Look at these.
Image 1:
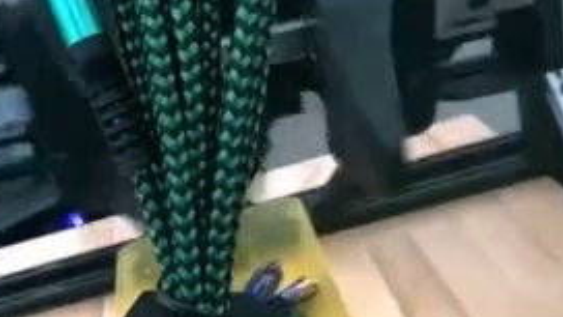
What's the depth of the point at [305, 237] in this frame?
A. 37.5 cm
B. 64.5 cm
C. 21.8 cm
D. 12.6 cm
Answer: B. 64.5 cm
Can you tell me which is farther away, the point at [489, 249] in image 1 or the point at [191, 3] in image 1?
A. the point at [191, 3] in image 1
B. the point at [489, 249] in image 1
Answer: B. the point at [489, 249] in image 1
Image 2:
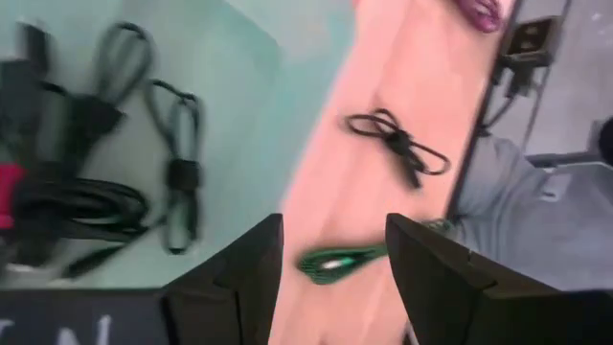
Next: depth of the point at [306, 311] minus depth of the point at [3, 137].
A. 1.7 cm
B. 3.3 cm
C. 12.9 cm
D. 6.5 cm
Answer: C. 12.9 cm
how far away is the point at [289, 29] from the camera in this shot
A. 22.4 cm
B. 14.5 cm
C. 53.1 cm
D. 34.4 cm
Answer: A. 22.4 cm
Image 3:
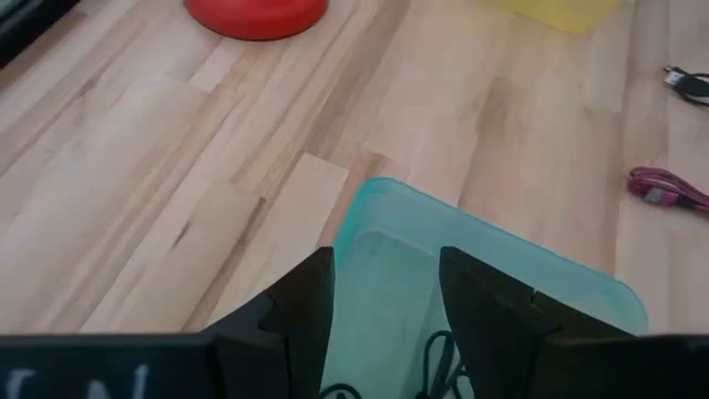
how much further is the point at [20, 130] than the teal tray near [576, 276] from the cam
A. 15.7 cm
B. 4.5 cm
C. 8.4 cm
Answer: B. 4.5 cm
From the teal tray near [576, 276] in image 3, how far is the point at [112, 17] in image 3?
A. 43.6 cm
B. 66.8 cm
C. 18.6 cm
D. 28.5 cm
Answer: A. 43.6 cm
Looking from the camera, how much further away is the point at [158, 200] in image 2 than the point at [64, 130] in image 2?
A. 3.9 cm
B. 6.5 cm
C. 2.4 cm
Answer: A. 3.9 cm
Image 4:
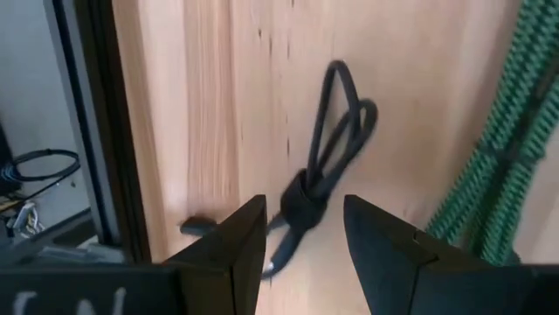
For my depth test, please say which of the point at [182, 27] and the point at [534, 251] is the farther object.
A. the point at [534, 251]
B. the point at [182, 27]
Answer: B. the point at [182, 27]
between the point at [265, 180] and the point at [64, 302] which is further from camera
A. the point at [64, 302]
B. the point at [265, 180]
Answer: B. the point at [265, 180]
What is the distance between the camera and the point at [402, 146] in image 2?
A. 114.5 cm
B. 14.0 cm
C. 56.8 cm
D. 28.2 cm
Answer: D. 28.2 cm
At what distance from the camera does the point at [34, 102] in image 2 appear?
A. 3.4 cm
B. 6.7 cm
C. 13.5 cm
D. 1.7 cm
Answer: C. 13.5 cm
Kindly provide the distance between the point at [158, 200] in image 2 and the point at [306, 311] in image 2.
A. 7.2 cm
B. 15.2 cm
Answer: B. 15.2 cm
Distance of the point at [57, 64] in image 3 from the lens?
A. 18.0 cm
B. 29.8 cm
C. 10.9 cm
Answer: B. 29.8 cm
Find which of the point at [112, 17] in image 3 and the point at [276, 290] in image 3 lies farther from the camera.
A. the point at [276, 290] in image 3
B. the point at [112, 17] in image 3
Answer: B. the point at [112, 17] in image 3
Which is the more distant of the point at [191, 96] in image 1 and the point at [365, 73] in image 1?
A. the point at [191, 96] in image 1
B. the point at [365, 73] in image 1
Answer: B. the point at [365, 73] in image 1
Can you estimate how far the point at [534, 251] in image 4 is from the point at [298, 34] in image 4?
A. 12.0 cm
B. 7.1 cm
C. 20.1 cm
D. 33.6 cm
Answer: A. 12.0 cm
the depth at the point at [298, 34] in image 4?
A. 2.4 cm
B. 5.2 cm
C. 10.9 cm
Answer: C. 10.9 cm
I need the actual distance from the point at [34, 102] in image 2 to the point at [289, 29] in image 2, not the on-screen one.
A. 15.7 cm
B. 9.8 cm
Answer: A. 15.7 cm
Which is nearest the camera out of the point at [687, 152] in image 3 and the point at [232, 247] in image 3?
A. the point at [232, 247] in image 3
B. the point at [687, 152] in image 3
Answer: A. the point at [232, 247] in image 3
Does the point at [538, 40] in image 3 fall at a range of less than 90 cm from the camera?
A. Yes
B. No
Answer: A. Yes
